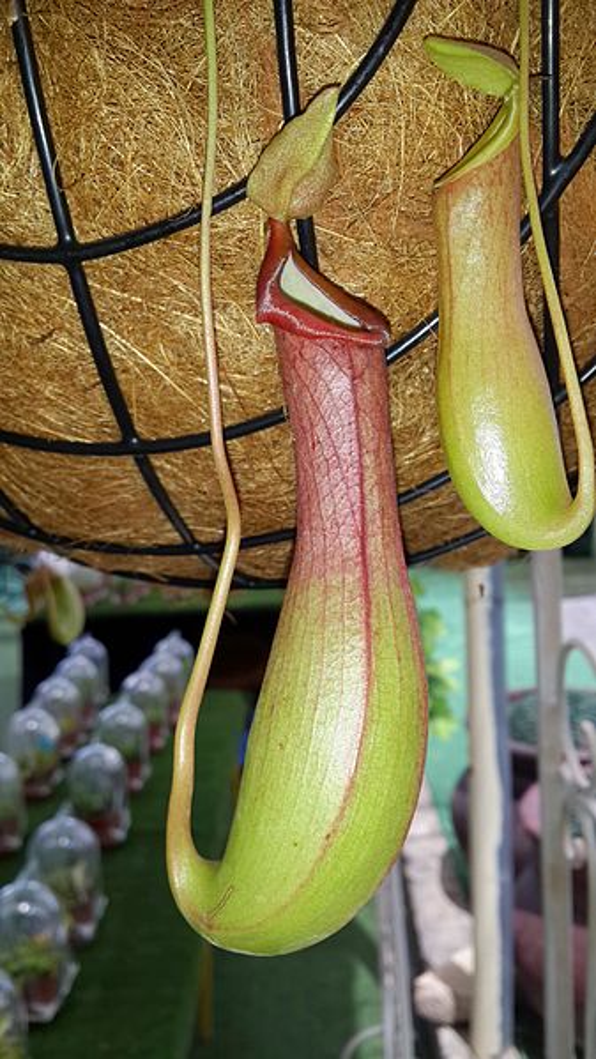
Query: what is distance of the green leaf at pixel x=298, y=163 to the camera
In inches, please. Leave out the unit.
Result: 13.9
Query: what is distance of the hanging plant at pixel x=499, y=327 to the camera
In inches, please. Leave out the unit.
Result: 14.6
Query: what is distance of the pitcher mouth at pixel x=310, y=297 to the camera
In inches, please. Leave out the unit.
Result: 14.9
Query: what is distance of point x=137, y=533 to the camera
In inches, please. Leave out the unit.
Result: 18.6
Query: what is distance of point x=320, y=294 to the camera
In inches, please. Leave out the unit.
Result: 14.9
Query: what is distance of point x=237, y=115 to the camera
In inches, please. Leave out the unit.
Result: 14.7
